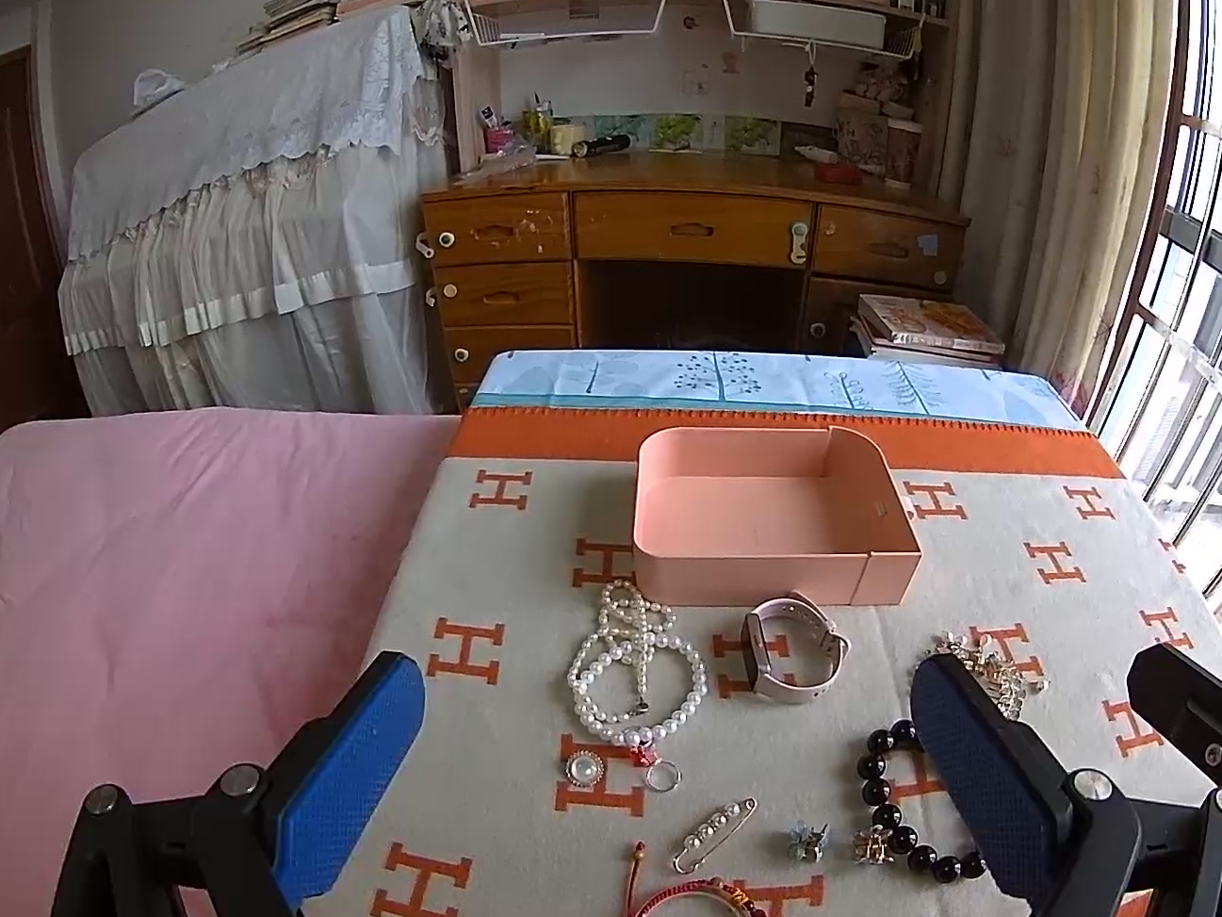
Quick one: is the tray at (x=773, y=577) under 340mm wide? yep
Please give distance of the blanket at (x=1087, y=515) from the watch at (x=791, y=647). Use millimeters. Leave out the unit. 324
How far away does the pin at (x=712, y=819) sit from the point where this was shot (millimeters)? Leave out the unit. 256
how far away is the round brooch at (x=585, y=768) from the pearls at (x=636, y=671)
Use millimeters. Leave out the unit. 69
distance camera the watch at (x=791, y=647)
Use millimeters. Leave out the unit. 337
